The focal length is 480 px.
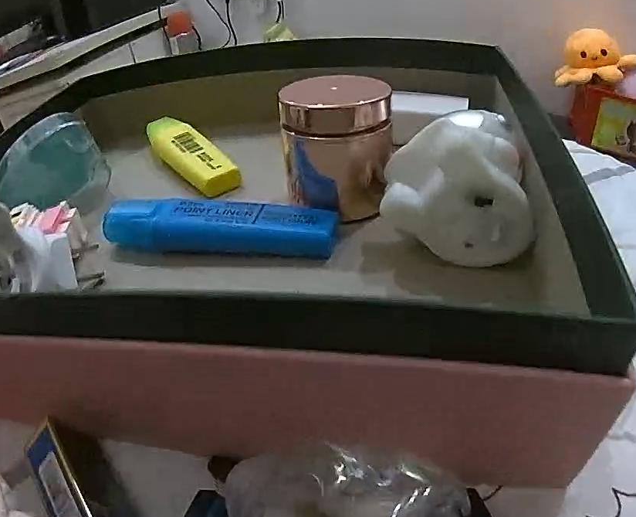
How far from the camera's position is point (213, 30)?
4.277 ft

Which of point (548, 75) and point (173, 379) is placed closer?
point (173, 379)

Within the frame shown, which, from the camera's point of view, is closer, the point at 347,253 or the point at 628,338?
the point at 628,338

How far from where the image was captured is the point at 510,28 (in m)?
1.055

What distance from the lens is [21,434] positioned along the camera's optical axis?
0.428 feet

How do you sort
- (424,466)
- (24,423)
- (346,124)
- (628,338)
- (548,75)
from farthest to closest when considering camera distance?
(548,75)
(346,124)
(24,423)
(424,466)
(628,338)

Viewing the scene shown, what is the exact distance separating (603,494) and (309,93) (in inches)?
6.66

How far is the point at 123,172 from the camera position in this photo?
273mm

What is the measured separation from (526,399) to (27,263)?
16.2 cm

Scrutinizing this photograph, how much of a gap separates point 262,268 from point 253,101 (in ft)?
0.507

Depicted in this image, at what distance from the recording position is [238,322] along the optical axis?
3.47 inches

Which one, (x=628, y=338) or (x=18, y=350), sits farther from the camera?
(x=18, y=350)

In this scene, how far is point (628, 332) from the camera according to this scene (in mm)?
73

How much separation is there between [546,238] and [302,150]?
0.316 ft

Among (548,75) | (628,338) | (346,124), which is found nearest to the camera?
(628,338)

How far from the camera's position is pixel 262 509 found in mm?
95

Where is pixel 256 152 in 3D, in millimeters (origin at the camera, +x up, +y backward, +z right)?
(60, -262, -34)

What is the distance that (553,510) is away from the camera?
0.097m

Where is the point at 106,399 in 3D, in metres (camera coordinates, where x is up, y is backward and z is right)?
(-0.034, -0.111, -0.056)

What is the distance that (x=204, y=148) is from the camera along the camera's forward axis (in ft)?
0.796

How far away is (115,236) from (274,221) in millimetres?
71

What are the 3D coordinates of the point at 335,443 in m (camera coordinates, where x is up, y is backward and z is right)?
(-0.043, -0.105, 0.004)

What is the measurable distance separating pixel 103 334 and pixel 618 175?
0.855 ft
